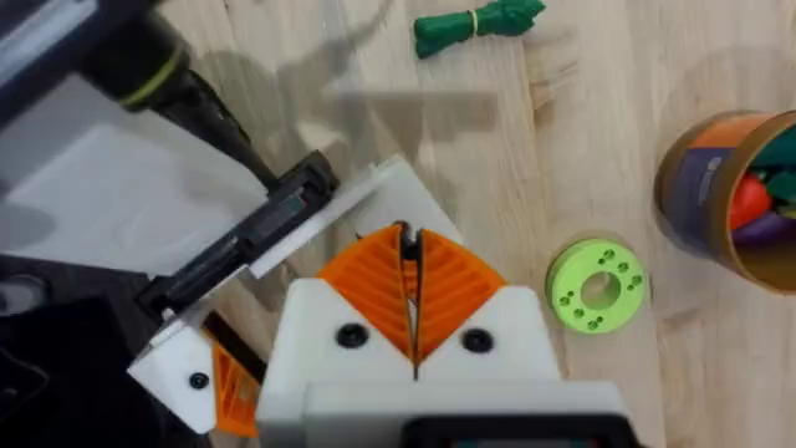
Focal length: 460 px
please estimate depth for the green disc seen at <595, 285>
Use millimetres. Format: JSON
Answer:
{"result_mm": 429}
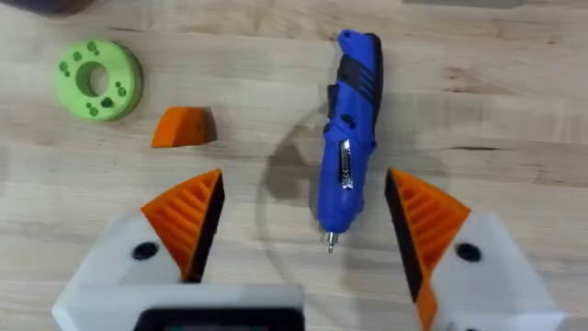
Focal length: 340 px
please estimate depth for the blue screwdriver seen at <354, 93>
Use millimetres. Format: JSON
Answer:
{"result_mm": 326}
